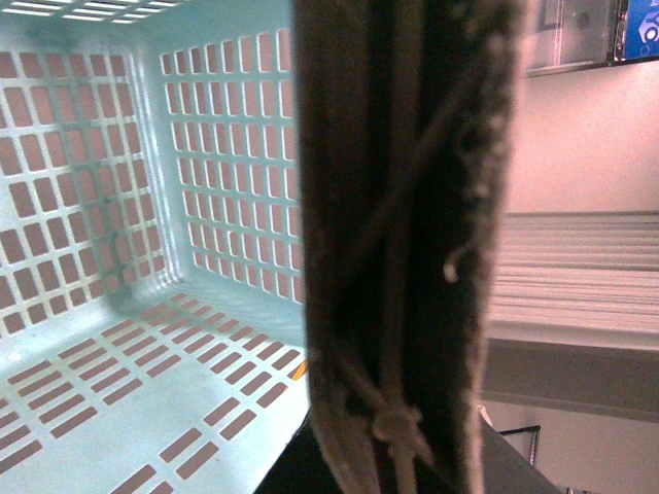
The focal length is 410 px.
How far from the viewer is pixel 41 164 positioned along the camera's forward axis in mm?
264

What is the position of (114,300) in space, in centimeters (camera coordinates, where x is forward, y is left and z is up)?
(32.2, 16.9, -3.7)

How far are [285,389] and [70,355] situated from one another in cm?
15.6

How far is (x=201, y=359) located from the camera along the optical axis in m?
0.286

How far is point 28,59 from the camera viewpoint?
0.808ft

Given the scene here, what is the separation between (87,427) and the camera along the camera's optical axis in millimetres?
239

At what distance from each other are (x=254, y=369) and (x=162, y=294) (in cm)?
12.1

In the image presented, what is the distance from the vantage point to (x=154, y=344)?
298 mm

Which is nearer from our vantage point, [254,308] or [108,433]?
[108,433]

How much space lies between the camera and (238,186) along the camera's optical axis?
307 mm

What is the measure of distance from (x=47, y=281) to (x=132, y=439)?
12.9 centimetres

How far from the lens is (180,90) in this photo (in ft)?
0.976

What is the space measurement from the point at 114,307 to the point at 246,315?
10.4 centimetres

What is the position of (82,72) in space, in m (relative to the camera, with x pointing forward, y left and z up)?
(0.271, 0.164, 0.120)

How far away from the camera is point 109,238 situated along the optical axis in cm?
31.0

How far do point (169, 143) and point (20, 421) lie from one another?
0.210m

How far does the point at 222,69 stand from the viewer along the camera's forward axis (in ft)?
0.902

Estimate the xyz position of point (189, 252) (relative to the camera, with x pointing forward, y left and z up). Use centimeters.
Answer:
(35.3, 12.0, 0.0)

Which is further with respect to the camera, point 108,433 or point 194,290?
point 194,290

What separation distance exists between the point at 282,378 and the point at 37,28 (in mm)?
263
